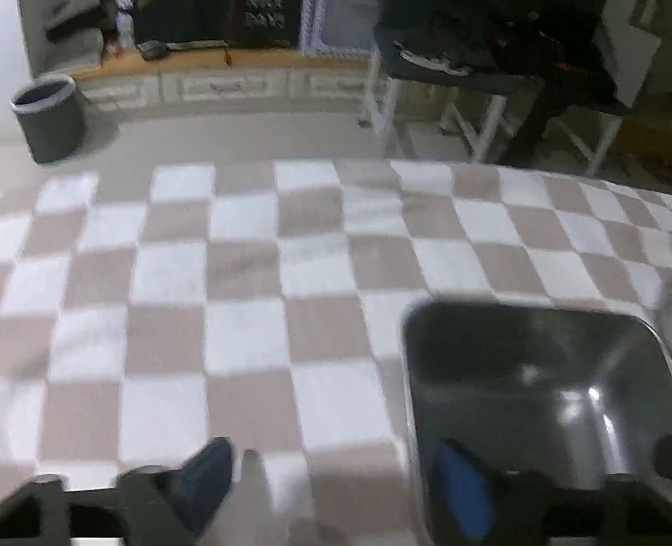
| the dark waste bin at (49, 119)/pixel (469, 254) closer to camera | pixel (469, 254) |
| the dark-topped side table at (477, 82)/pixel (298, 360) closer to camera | pixel (298, 360) |
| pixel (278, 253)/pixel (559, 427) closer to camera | pixel (559, 427) |
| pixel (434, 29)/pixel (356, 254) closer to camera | pixel (356, 254) |
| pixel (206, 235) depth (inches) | 10.4 |
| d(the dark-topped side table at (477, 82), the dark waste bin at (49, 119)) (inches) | 55.1 |
